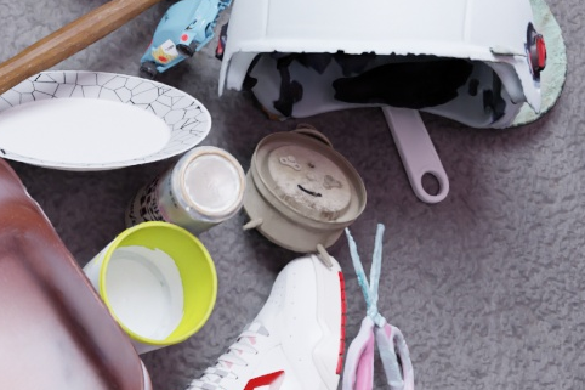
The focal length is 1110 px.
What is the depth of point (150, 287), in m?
0.754
